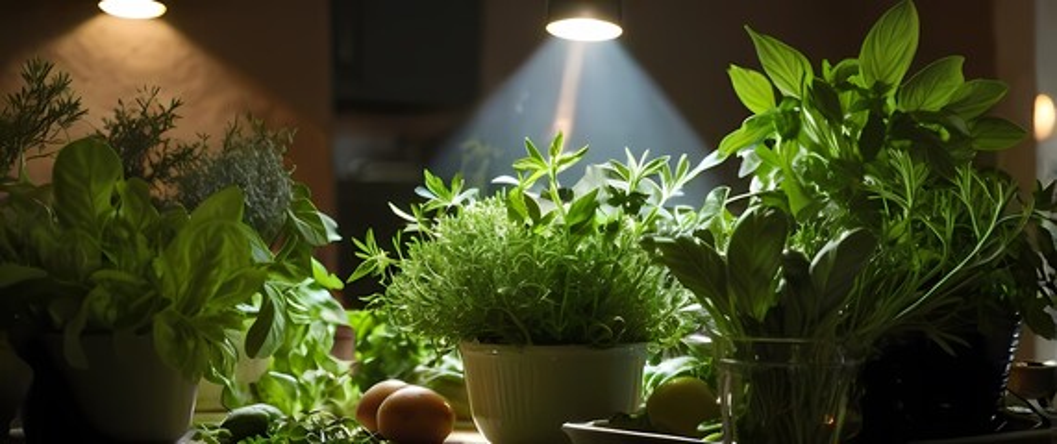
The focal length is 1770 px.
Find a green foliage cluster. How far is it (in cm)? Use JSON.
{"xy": [535, 258], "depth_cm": 142.7}
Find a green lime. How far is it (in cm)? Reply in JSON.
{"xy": [682, 406], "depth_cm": 134.7}
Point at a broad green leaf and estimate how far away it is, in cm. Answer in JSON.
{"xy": [756, 259], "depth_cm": 121.5}
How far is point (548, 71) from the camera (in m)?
1.838
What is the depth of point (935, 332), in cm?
127.0
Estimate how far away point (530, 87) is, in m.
1.826
